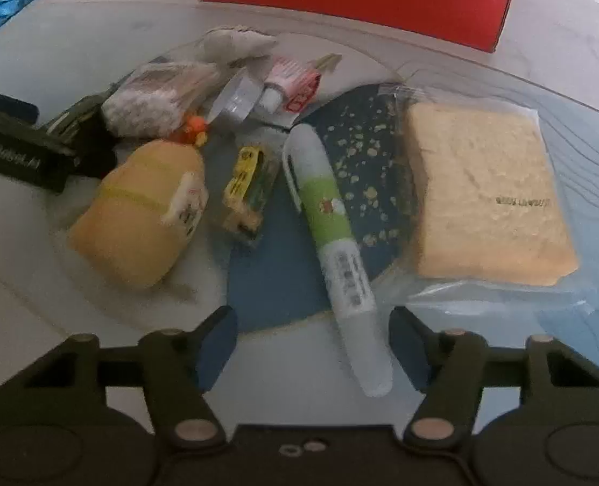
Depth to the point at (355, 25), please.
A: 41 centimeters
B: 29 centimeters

B

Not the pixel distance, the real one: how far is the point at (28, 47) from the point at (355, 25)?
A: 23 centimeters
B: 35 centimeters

B

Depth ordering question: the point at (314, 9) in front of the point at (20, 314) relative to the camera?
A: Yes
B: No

B

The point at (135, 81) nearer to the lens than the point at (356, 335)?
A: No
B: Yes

A

